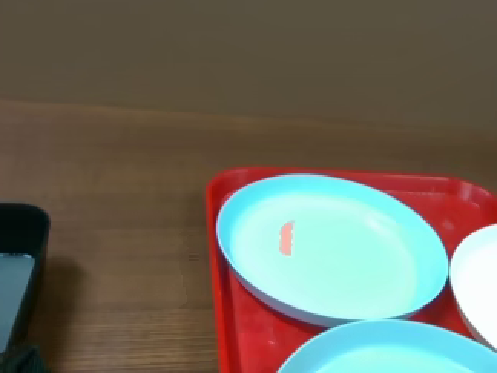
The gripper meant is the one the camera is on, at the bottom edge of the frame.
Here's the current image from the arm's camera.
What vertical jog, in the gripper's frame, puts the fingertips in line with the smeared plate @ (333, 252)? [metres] The gripper's vertical error to the smeared plate @ (333, 252), expressed in its own frame, is 0.152 m down.
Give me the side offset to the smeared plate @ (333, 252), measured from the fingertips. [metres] Roughly 0.029 m right for the smeared plate @ (333, 252).
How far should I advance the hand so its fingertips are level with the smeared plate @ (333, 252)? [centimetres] About 27.6 cm.
